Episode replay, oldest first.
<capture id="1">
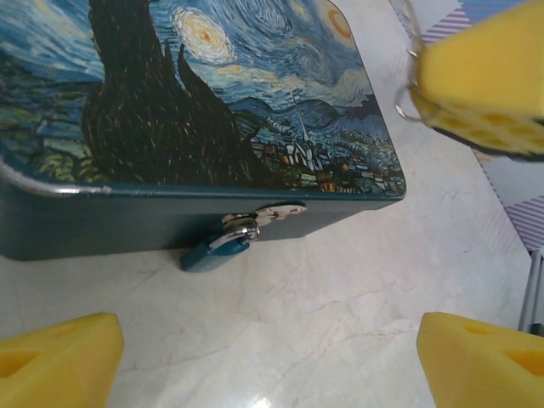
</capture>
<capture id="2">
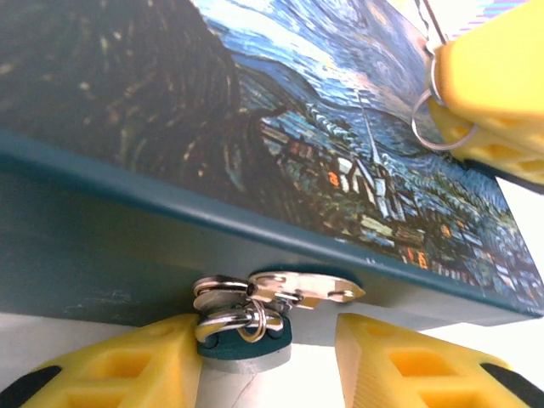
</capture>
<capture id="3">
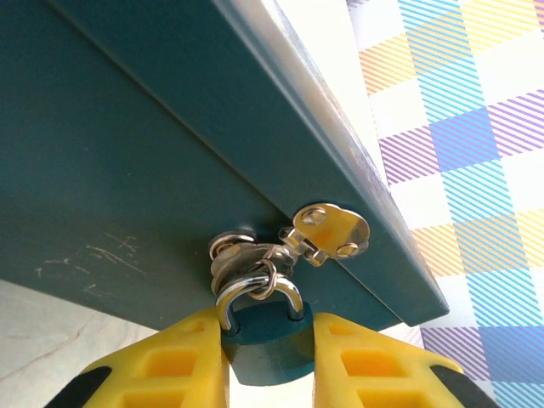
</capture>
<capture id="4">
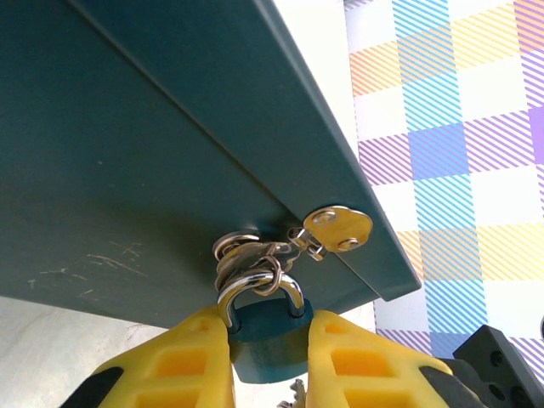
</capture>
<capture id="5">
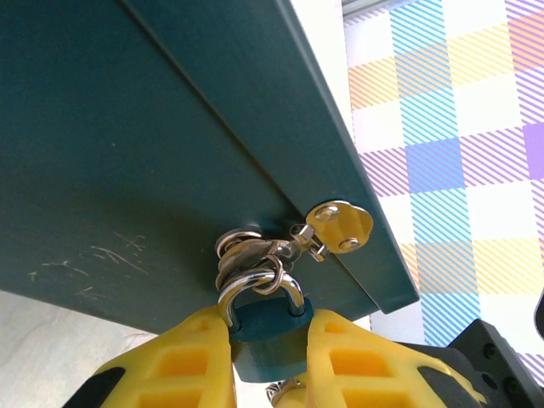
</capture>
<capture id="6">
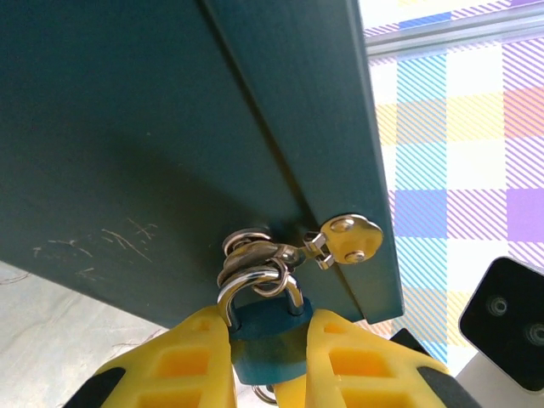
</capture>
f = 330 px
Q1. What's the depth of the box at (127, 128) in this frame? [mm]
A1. 52

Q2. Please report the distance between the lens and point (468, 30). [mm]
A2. 594

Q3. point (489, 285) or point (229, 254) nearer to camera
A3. point (229, 254)

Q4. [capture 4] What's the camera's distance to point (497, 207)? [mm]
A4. 528

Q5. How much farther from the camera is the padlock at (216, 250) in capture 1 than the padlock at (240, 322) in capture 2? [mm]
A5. 74

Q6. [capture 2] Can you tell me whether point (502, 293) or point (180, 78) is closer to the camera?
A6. point (180, 78)

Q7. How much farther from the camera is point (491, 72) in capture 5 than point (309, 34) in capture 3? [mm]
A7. 153

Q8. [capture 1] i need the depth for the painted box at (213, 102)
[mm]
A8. 108

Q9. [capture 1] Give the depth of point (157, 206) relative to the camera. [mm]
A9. 90

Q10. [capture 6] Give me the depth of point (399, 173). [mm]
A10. 632

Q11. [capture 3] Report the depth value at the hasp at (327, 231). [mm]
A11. 71

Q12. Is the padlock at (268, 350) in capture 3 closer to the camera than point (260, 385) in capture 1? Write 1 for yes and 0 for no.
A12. 1

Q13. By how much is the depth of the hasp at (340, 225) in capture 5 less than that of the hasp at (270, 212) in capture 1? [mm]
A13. 50

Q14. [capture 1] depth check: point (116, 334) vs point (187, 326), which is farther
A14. point (187, 326)

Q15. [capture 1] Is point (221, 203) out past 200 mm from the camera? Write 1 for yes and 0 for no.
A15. 0

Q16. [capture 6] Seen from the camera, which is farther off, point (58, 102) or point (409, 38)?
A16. point (409, 38)

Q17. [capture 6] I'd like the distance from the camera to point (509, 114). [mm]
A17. 569

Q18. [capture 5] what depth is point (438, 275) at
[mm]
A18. 569

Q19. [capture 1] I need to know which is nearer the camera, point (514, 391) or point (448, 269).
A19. point (514, 391)

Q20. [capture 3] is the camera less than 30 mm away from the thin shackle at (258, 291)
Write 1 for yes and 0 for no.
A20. 0

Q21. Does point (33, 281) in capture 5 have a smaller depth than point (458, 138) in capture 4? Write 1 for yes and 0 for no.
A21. 1

